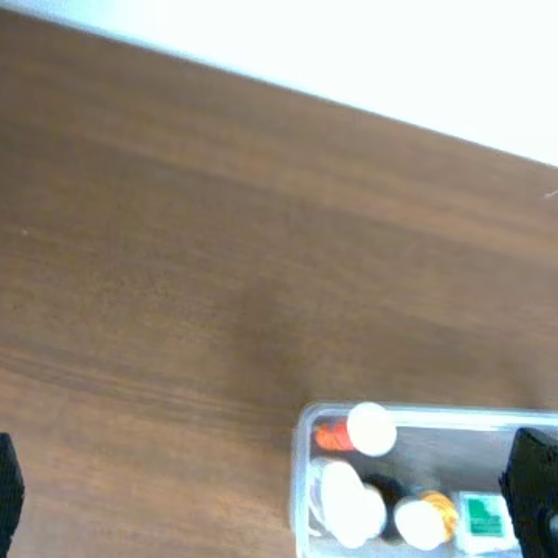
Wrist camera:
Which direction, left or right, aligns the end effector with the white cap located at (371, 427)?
Right.

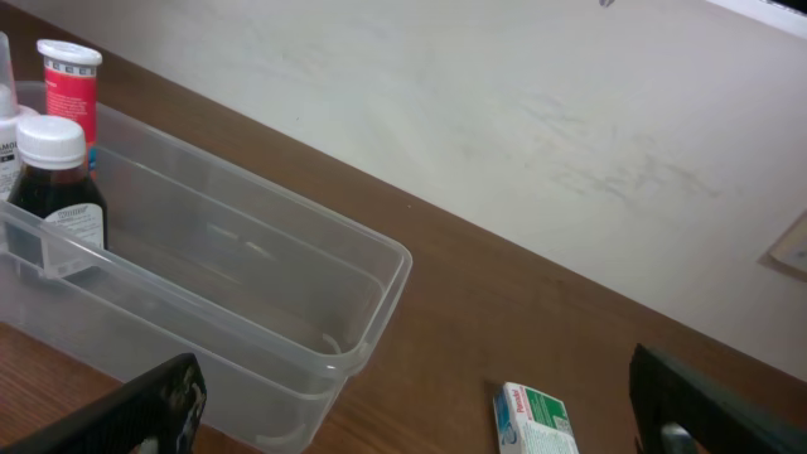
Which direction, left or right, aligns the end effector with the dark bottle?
Left.

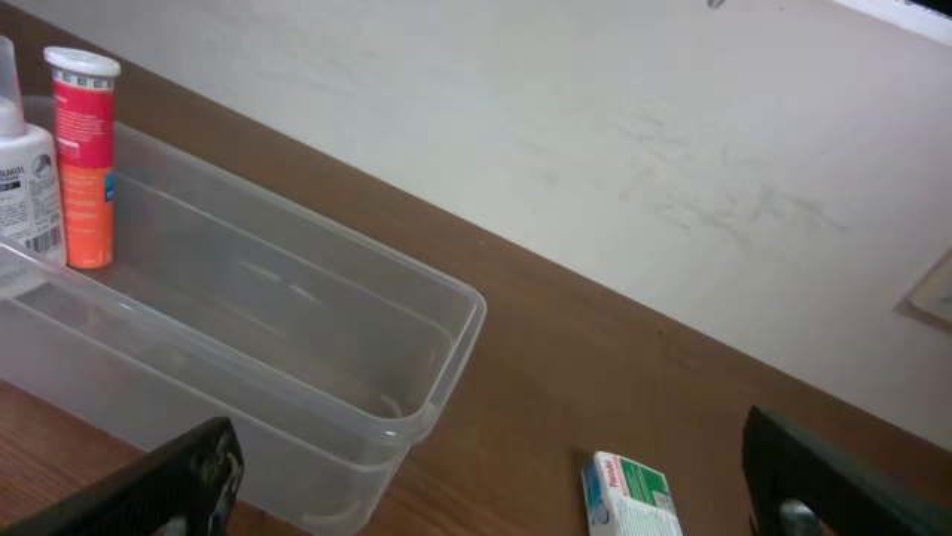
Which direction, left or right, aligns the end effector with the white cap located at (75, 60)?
Left.

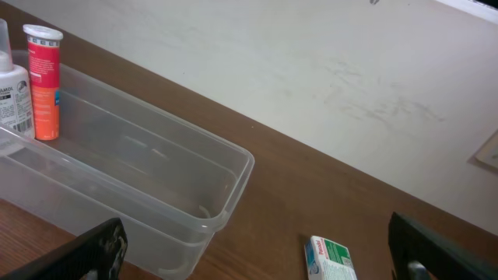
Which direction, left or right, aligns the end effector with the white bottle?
Left.

